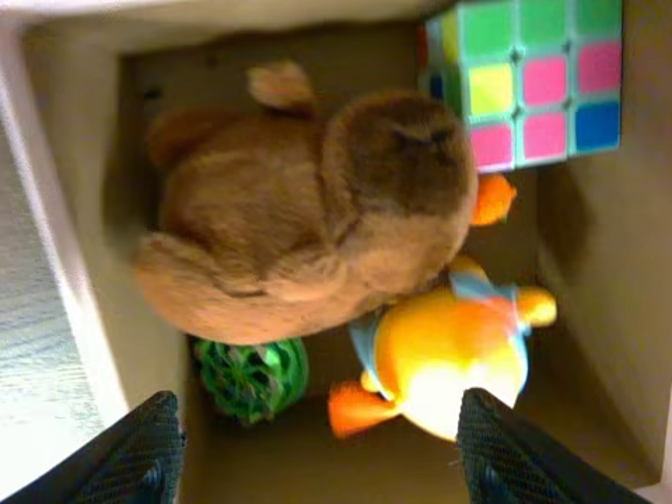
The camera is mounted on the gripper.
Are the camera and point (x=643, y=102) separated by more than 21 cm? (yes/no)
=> No.
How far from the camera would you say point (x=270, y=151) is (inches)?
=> Estimated at 5.6 in.
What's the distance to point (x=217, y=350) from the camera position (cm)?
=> The camera is 21.3 cm from point (x=217, y=350).
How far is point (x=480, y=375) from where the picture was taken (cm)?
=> Approximately 16.0 cm.
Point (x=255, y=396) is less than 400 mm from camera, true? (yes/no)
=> Yes.
